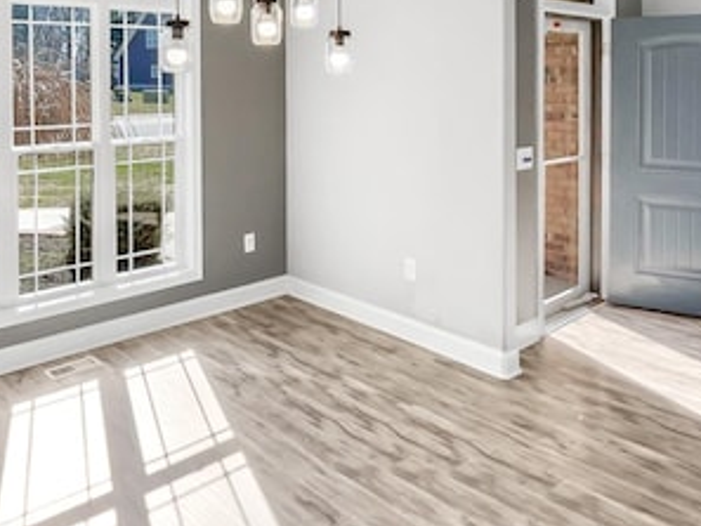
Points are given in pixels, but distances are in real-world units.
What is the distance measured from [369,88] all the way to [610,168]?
6.56 feet

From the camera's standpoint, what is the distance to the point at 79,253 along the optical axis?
4301 mm

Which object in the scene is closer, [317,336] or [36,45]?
[36,45]

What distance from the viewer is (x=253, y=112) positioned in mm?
4999

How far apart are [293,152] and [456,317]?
5.74 feet

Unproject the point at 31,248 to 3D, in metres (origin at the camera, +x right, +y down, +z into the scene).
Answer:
(-1.89, -0.08, 4.06)

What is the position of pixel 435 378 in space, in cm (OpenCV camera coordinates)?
(45, 62, 415)

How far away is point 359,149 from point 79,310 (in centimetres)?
207

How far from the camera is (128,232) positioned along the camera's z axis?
14.9 ft

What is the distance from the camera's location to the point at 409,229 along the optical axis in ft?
15.1

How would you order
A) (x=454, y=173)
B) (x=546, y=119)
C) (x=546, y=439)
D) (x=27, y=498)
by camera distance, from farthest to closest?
(x=546, y=119), (x=454, y=173), (x=546, y=439), (x=27, y=498)

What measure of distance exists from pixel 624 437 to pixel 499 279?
1011mm

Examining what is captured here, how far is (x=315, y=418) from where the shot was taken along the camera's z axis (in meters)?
3.60

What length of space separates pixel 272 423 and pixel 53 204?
1.89 m

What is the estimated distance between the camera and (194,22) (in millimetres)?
4494

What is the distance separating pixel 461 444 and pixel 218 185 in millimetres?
2415

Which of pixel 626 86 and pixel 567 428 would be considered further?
pixel 626 86

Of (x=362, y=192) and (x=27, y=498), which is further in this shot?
(x=362, y=192)

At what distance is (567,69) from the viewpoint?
5.32 meters

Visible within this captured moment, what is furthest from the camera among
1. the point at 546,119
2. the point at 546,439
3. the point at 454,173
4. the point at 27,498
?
the point at 546,119

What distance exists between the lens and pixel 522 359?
4.45 meters

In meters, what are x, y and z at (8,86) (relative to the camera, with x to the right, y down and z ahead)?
(-1.92, -0.99, 3.72)

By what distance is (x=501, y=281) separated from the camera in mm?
4159
